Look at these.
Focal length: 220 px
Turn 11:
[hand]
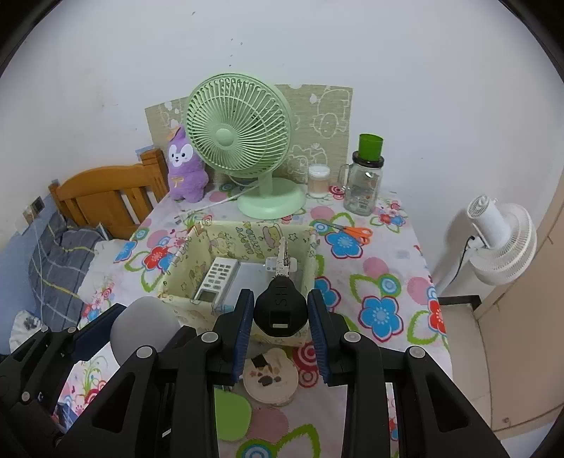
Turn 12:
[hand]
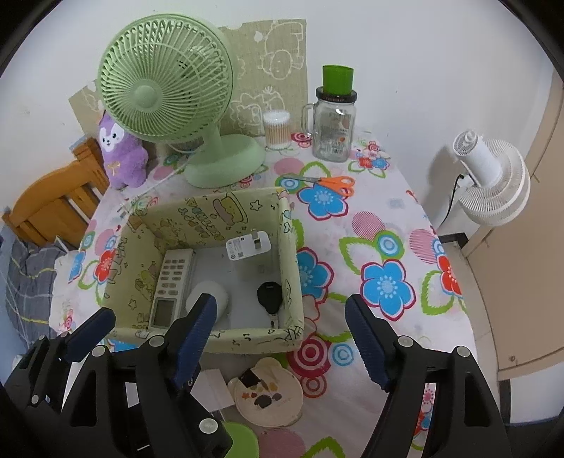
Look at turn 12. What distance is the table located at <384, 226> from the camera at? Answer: The z-distance from the camera to the table located at <384, 226> is 31.2 cm.
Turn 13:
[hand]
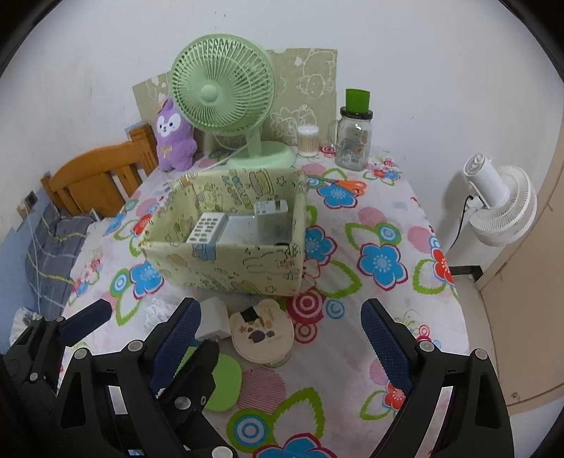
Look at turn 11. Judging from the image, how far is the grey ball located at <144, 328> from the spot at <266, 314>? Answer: The straight-line distance between the grey ball located at <144, 328> and the spot at <266, 314> is 7.6 cm.
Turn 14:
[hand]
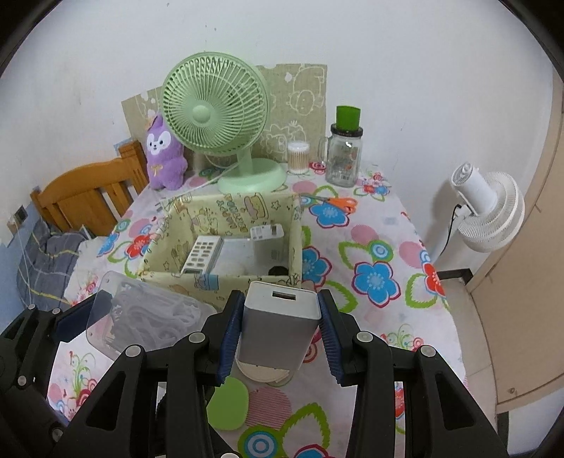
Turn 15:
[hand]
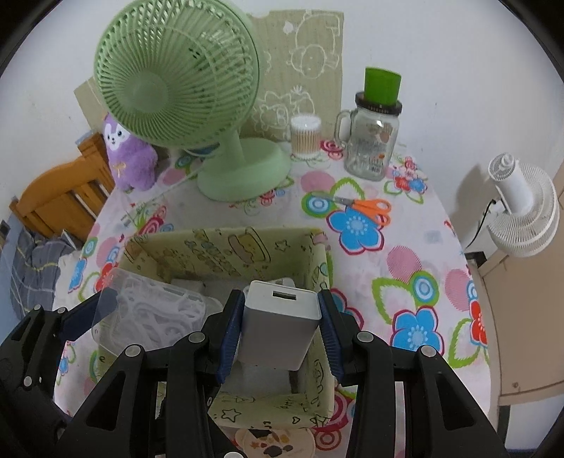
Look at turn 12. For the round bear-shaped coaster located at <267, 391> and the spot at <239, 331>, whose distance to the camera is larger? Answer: Out of the round bear-shaped coaster located at <267, 391> and the spot at <239, 331>, the one further from the camera is the round bear-shaped coaster located at <267, 391>.
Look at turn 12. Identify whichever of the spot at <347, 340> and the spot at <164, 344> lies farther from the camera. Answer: In terms of distance to the camera, between the spot at <347, 340> and the spot at <164, 344> the larger belongs to the spot at <347, 340>.
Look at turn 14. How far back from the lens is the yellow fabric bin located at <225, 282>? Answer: The camera depth at the yellow fabric bin located at <225, 282> is 21.7 cm.
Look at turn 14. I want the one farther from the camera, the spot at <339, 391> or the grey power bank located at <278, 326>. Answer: Of the spot at <339, 391> and the grey power bank located at <278, 326>, the one farther from the camera is the spot at <339, 391>.
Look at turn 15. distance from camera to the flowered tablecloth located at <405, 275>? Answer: The camera sees the flowered tablecloth located at <405, 275> at a depth of 24.9 cm.
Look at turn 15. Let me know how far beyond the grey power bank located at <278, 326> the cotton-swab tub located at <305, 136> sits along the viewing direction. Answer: The distance from the camera to the cotton-swab tub located at <305, 136> minus the distance to the grey power bank located at <278, 326> comes out to 24.8 cm.
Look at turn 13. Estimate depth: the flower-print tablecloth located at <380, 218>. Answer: The camera's distance to the flower-print tablecloth located at <380, 218> comes out to 36.5 cm.
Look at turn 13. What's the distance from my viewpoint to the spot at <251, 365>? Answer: Seen from the camera, the spot at <251, 365> lies at a depth of 22.4 cm.
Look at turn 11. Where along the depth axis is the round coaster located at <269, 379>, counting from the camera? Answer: The camera sees the round coaster located at <269, 379> at a depth of 25.1 cm.
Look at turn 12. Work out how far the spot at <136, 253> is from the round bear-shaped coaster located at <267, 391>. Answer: The vector from the spot at <136, 253> to the round bear-shaped coaster located at <267, 391> has a length of 22.5 cm.
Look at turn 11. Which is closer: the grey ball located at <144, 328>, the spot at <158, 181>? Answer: Between the grey ball located at <144, 328> and the spot at <158, 181>, the one more in the foreground is the grey ball located at <144, 328>.
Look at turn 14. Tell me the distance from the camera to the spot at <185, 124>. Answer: From where the picture was taken, the spot at <185, 124> is about 33.4 cm away.
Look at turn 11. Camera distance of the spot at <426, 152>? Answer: The range from the camera to the spot at <426, 152> is 49.1 cm.
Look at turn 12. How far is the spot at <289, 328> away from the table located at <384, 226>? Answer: From the spot at <289, 328> to the table located at <384, 226> it is 24.2 cm.
